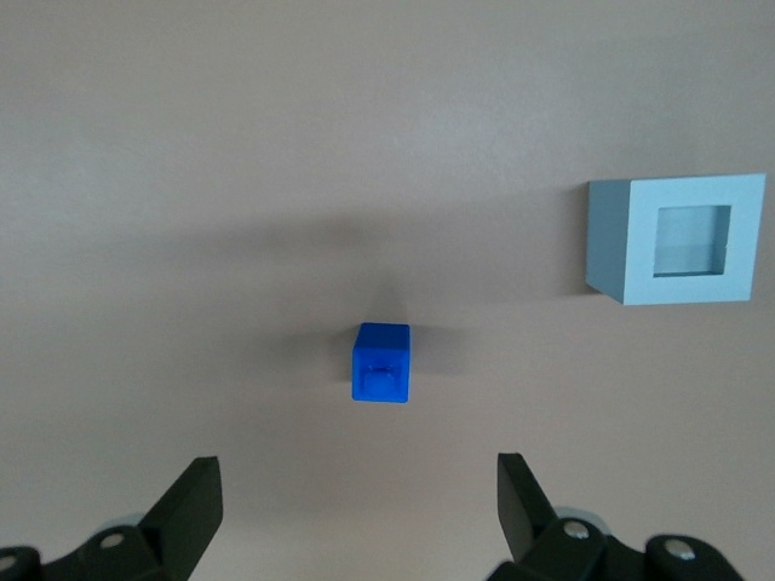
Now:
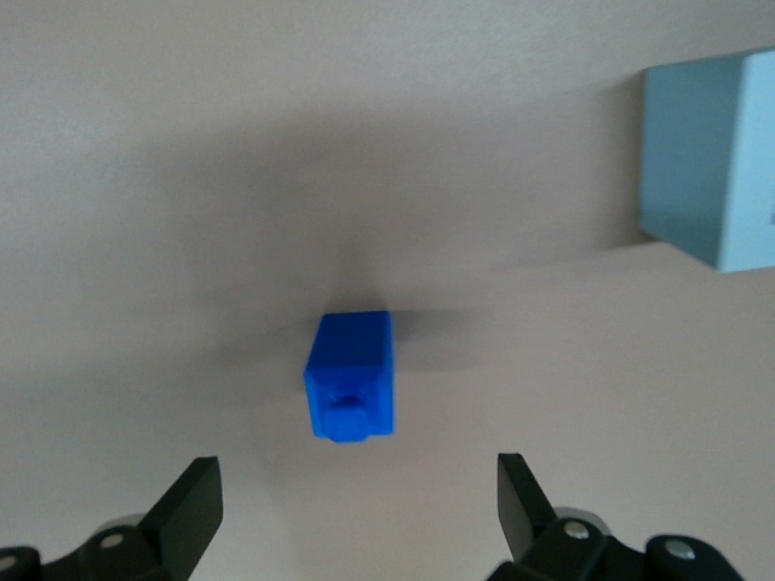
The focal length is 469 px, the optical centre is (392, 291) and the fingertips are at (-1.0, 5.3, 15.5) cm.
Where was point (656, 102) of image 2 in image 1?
[595, 201]
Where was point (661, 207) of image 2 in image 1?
[597, 267]
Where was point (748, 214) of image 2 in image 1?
[638, 271]
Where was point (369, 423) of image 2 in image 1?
[394, 388]
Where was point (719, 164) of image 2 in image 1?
[623, 240]
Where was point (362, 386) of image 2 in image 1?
[392, 362]
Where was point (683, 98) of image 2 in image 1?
[607, 201]
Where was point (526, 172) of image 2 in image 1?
[511, 238]
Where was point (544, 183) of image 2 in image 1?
[523, 246]
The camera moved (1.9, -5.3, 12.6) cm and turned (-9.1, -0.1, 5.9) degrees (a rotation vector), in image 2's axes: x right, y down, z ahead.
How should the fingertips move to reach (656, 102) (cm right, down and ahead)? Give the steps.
Same point in image 1: (595, 201)
Lens distortion: small
Corrected for the turn = (595, 201) rotated by (9.1, 0.1, -5.9) degrees = (591, 99)
Disparity in x = 591 - 656 = -65 px
Pixels from centre = 591 - 392 = 199 px
Depth = (focal length × move right - pixels from centre × move ahead) / disparity = (469 × 1.9 - 199 × 12.6) / (-65) = (891.1 - 2507.4) / (-65) = -1616.3 / (-65) = 24.9 cm
Right of the camera ≈ 14.2 cm
Down from the camera ≈ -10.2 cm
Offset = (right, down, depth) - fingertips = (14.2, -10.2, 24.9) - (-1.0, 5.3, 15.5) = (15.2, -15.5, 9.4) cm
If I closed now, would that point be between the fingertips? no
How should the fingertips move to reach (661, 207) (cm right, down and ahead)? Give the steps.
Same point in image 1: (597, 267)
Lens distortion: small
Corrected for the turn = (597, 267) rotated by (9.1, 0.1, -5.9) degrees = (596, 169)
Disparity in x = 596 - 661 = -65 px
Pixels from centre = 596 - 392 = 204 px
Depth = (focal length × move right - pixels from centre × move ahead) / disparity = (469 × 1.9 - 204 × 12.6) / (-65) = (891.1 - 2570.4) / (-65) = -1679.3 / (-65) = 25.8 cm
Right of the camera ≈ 15.0 cm
Down from the camera ≈ -4.7 cm
Offset = (right, down, depth) - fingertips = (15.0, -4.7, 25.8) - (-1.0, 5.3, 15.5) = (16.0, -10.0, 10.3) cm
If I closed now, would that point be between the fingertips? no
